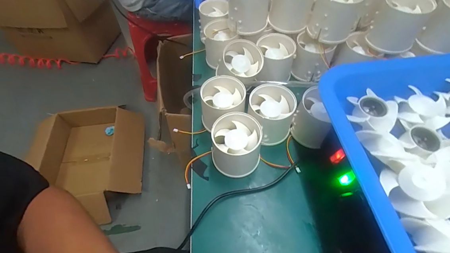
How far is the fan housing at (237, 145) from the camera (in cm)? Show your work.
Endpoints: (236, 111), (236, 178)
Real size ≈ 7.3 cm
Apparent size = 178 - 111 = 67 px
Focal length ≈ 240 px
Depth = focal length × real size / apparent size = 240 × 7.3 / 67 = 26.1 cm
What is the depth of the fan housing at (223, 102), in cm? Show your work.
Endpoints: (210, 77), (210, 132)
Real size ≈ 6.6 cm
Apparent size = 132 - 77 = 55 px
Depth = focal length × real size / apparent size = 240 × 6.6 / 55 = 28.8 cm
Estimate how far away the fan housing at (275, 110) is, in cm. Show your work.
Endpoints: (272, 83), (272, 146)
Real size ≈ 7.3 cm
Apparent size = 146 - 83 = 63 px
Depth = focal length × real size / apparent size = 240 × 7.3 / 63 = 27.8 cm
